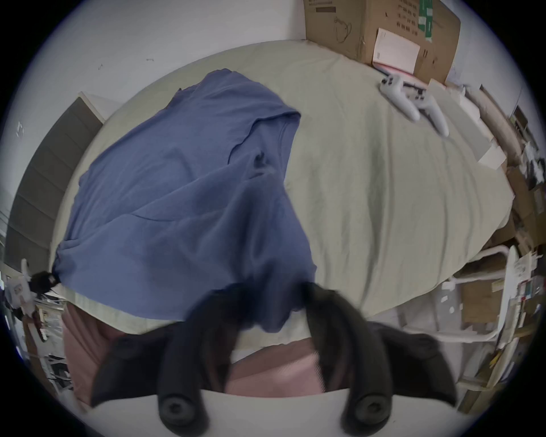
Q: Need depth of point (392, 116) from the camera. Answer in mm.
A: 191
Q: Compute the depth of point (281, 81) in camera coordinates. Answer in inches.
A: 10
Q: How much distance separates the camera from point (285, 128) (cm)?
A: 19
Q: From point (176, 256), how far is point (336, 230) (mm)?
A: 195
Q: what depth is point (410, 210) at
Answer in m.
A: 0.13
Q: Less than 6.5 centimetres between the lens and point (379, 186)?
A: no
